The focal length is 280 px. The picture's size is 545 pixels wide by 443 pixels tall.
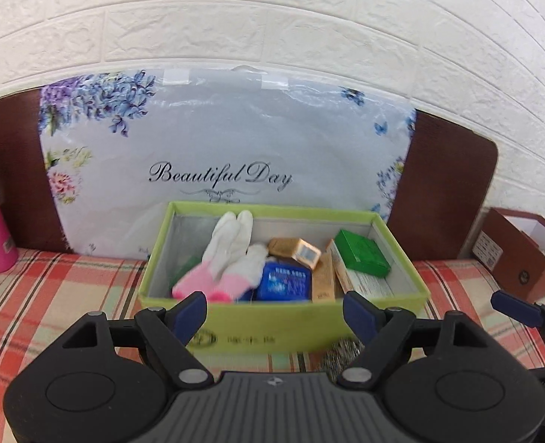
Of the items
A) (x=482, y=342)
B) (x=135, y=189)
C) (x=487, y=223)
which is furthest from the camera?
(x=487, y=223)

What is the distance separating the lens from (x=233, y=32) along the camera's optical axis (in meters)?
0.253

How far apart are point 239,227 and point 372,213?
0.598ft

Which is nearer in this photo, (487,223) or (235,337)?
(235,337)

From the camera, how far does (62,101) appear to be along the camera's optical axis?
0.237m

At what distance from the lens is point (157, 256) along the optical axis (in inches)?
9.77

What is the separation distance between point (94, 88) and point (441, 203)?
1.661 feet

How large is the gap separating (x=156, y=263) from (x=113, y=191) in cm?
13.4

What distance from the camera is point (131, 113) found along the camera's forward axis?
262 mm

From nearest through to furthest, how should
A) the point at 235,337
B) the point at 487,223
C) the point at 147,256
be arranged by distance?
the point at 235,337, the point at 147,256, the point at 487,223

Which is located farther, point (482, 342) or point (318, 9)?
point (318, 9)

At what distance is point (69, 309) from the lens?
261 millimetres

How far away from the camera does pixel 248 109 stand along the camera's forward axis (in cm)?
28.2

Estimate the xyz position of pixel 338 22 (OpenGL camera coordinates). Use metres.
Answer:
(0.076, 0.233, -0.256)

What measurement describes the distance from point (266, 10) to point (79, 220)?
35.8cm

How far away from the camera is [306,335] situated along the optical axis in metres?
0.246

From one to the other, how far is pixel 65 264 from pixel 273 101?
14.30 inches

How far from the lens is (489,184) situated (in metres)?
0.372

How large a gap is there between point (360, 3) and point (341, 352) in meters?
0.379

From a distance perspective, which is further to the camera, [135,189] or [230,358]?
[135,189]

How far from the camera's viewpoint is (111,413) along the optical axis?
4.0 centimetres

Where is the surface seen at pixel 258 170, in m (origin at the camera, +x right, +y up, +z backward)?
(-0.017, 0.060, -0.321)

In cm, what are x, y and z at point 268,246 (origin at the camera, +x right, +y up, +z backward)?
(-0.5, -3.2, -35.4)
